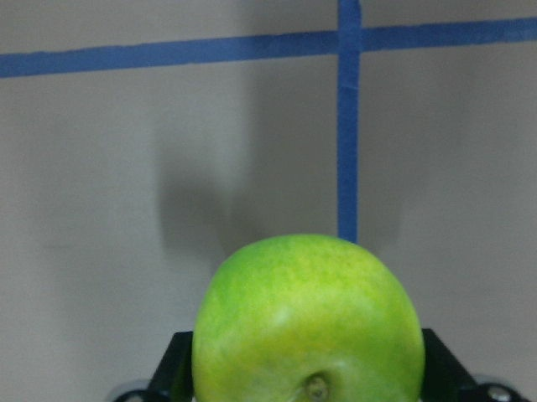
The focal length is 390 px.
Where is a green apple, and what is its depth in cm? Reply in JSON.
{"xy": [304, 320], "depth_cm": 12.2}
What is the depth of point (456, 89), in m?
0.181
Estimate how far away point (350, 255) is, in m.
0.142
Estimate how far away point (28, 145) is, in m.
0.179
